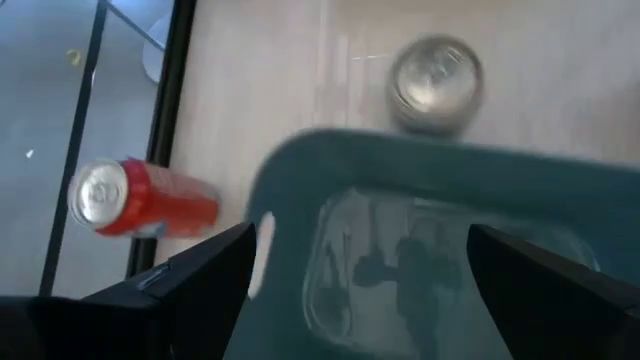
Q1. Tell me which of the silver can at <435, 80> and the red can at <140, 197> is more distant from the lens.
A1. red can

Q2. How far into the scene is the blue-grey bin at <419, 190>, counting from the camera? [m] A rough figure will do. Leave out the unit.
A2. 0.30

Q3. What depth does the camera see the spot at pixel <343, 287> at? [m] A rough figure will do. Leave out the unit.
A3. 0.31

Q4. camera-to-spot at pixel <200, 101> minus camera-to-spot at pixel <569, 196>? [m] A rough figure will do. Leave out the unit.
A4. 0.18

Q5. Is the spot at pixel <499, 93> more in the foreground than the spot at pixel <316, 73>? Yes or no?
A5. yes

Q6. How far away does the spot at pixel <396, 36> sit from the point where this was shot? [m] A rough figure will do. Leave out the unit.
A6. 0.35

